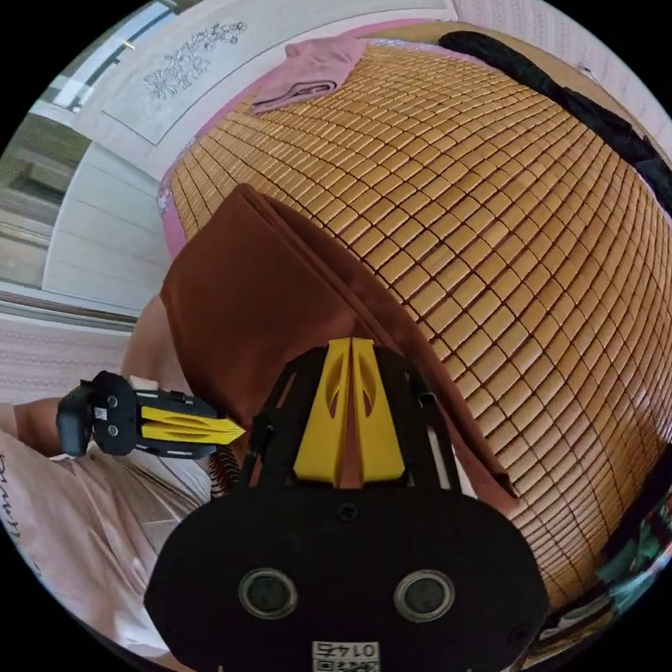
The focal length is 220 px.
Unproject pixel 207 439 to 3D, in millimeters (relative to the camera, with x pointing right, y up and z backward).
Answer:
(-141, -110, -197)

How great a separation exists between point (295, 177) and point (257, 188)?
0.07m

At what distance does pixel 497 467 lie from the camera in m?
0.14

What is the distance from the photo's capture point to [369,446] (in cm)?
6.4

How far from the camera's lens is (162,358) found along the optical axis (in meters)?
0.28

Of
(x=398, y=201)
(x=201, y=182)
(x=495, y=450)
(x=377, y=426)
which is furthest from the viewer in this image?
(x=201, y=182)

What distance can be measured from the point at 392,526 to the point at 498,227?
0.818 ft

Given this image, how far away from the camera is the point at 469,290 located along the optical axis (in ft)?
0.56

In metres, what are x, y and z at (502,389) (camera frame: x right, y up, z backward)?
(0.146, -0.046, -0.152)

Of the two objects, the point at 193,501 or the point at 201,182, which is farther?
the point at 201,182

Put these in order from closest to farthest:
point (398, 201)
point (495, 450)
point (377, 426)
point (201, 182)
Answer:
1. point (377, 426)
2. point (495, 450)
3. point (398, 201)
4. point (201, 182)

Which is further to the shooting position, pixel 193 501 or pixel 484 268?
pixel 193 501

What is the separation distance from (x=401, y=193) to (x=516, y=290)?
0.505ft

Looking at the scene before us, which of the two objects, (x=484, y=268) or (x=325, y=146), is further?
(x=325, y=146)

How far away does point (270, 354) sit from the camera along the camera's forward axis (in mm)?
207

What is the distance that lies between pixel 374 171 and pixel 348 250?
0.11 meters

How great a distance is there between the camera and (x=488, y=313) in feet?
0.54

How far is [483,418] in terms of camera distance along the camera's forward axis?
0.15 metres

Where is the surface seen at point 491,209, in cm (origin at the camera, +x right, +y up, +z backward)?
(15.9, 13.2, -16.7)

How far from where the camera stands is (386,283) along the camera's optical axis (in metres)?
0.20

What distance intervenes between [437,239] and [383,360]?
0.15m

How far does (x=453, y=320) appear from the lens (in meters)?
0.17

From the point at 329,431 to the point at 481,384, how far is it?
15.7 centimetres
